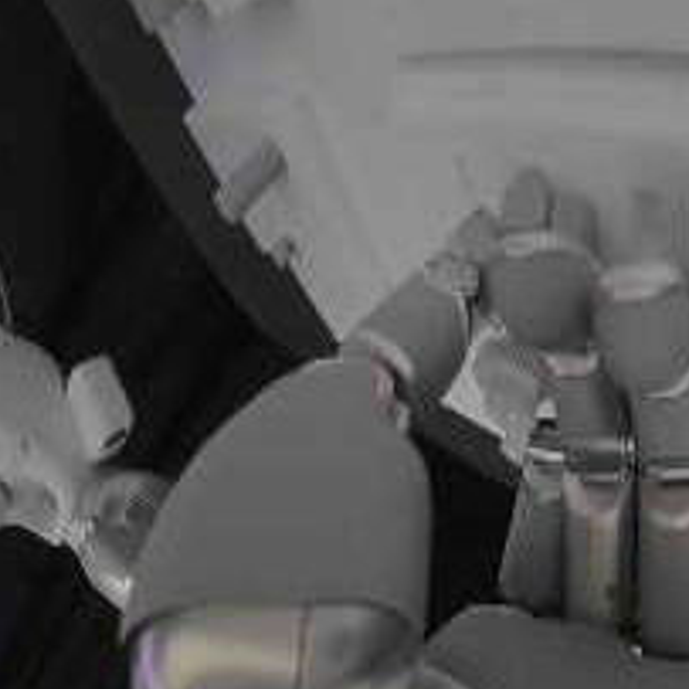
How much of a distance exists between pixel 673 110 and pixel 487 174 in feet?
0.207

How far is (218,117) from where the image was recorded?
0.262 meters

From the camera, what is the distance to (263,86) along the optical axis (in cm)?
22.6

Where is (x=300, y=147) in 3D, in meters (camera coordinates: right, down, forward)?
(-0.023, -0.072, 0.213)

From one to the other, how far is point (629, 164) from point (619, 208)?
0.014 m

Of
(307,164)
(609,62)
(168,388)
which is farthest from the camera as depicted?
(168,388)

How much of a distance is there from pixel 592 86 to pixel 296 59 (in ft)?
0.429

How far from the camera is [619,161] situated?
9.8 centimetres

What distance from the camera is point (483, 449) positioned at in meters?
0.397

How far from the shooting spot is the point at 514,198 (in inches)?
4.63

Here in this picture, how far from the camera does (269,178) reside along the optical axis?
0.227 meters

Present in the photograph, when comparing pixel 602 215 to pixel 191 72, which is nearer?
pixel 602 215

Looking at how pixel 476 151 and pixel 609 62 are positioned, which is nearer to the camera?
pixel 609 62

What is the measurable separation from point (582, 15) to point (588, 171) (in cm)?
3.5

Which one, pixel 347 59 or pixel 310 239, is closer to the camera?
pixel 347 59

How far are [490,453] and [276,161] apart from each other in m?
0.274

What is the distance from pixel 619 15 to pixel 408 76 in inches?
3.16

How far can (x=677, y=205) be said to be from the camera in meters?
0.092

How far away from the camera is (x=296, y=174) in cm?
23.3

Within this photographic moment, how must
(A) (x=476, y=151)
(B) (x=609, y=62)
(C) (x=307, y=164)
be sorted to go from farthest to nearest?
(C) (x=307, y=164) → (A) (x=476, y=151) → (B) (x=609, y=62)

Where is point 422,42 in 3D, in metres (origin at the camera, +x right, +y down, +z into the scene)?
(0.020, -0.072, 0.127)

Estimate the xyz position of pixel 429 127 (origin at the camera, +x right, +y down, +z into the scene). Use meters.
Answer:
(0.026, -0.057, 0.145)

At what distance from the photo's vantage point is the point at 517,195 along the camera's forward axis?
0.118 metres
